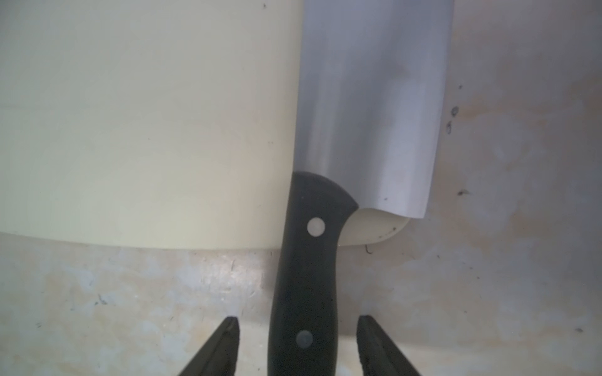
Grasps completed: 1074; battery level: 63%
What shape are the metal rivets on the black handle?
Round
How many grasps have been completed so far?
So far, 1074 grasps have been completed.
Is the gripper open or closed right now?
The gripper is open, with a gap between its two fingers.
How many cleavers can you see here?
Just one
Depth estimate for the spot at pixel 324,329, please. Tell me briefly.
Around 9.0 cm.
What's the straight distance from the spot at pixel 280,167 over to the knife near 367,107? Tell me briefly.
4.8 cm
